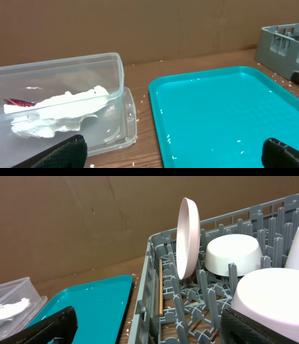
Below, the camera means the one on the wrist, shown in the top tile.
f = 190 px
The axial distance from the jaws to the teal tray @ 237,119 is 22.0 cm.
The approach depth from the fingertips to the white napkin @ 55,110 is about 15.0 cm.
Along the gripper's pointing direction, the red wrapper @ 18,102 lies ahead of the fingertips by 23.1 cm.
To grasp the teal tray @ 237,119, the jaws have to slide right.
